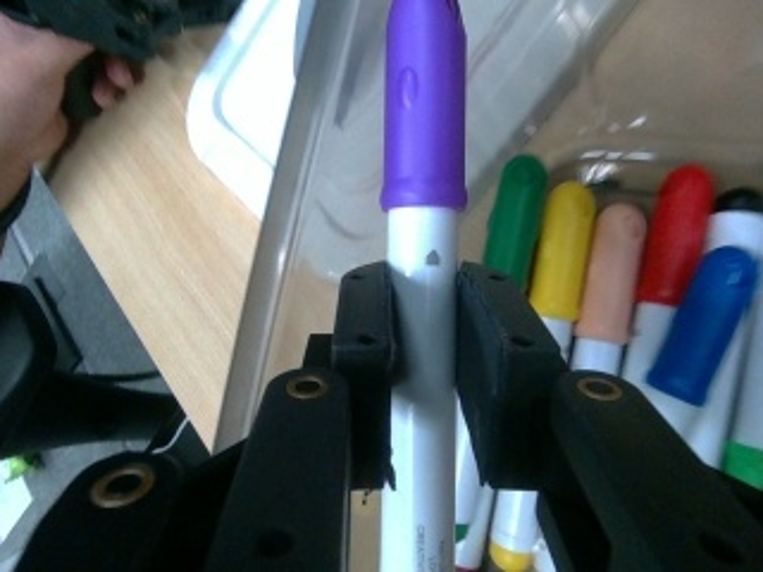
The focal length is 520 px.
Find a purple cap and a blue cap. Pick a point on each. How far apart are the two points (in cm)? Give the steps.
Purple cap: pixel (425, 39), depth ≈ 9.6 cm
Blue cap: pixel (721, 291), depth ≈ 14.8 cm
Gap in the image plane ≈ 10.3 cm
Depth gap = 14.8 − 9.6 = 5.2 cm
Total distance = √(gap in the image plane² + depth gap²) = √(10.3² + 5.2²) = 11.5 cm
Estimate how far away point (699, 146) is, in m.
0.184
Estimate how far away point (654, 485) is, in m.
0.053
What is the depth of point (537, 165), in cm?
17.6
